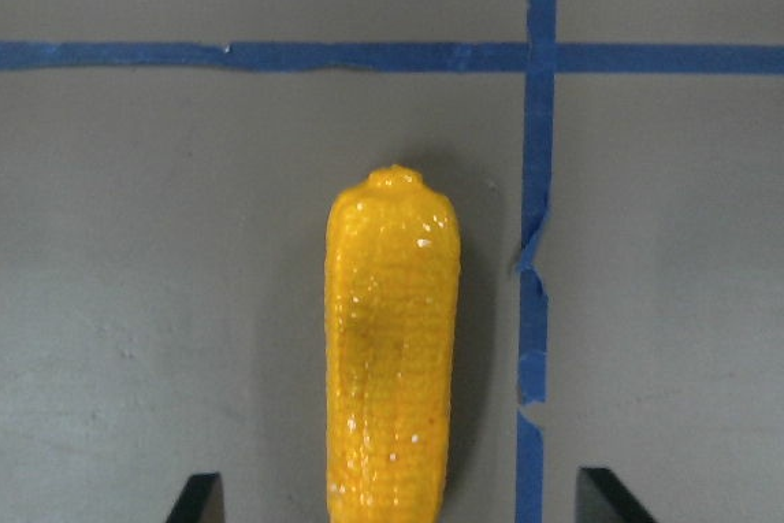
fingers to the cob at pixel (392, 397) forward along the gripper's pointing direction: 27 mm
